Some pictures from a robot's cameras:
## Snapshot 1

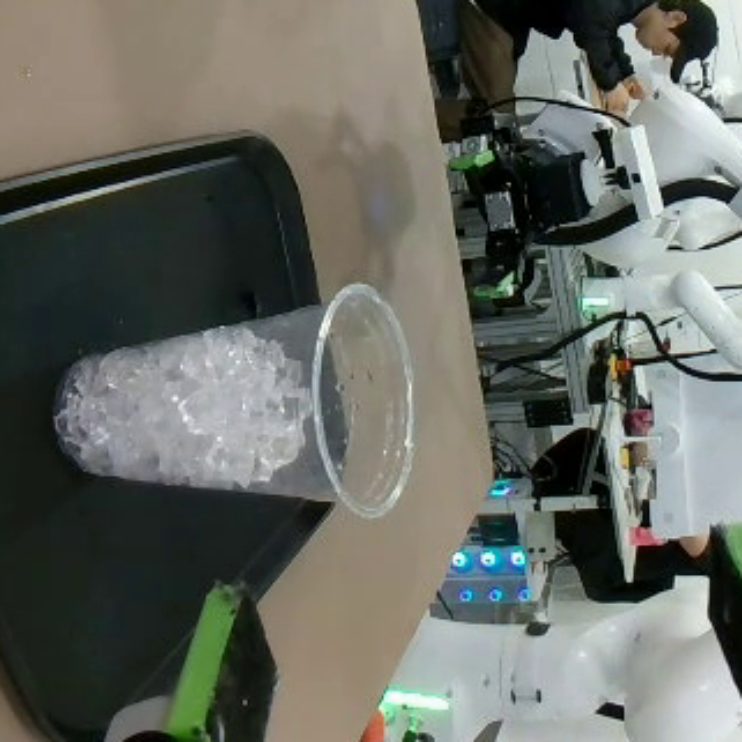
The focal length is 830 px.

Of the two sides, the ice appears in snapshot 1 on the left.
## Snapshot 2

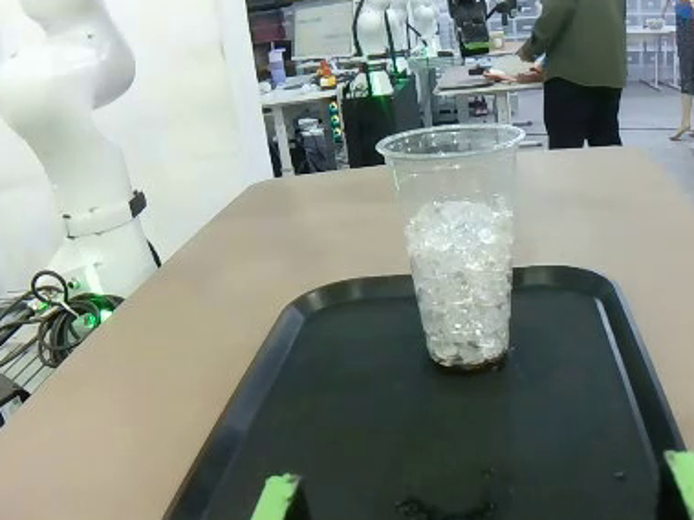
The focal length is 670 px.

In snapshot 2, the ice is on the right.
